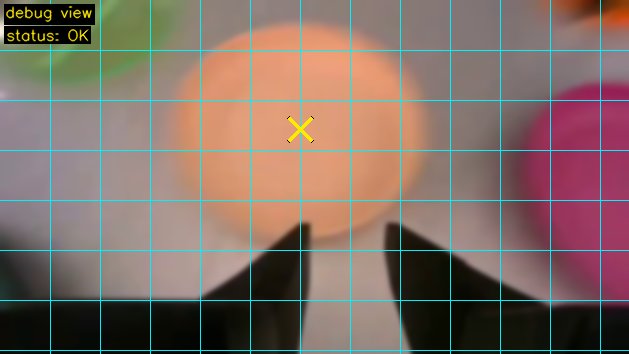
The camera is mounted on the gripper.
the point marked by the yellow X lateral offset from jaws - 0.025m to the left.
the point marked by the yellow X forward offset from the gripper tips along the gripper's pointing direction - 0.158m.
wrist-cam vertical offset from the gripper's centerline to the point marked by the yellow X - 0.006m up.
